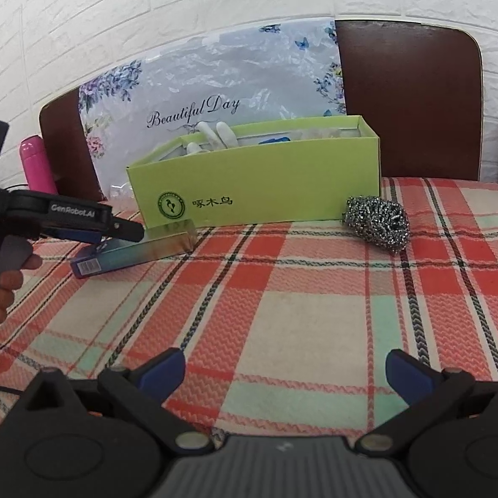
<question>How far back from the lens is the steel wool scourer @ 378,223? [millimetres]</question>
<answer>259 mm</answer>
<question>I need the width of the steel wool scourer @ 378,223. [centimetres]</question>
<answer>4.2 cm</answer>
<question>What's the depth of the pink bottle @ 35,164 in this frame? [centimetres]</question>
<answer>46.9 cm</answer>
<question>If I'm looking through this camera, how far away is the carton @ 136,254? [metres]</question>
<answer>0.295 m</answer>
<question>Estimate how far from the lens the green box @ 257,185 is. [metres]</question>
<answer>0.312 m</answer>
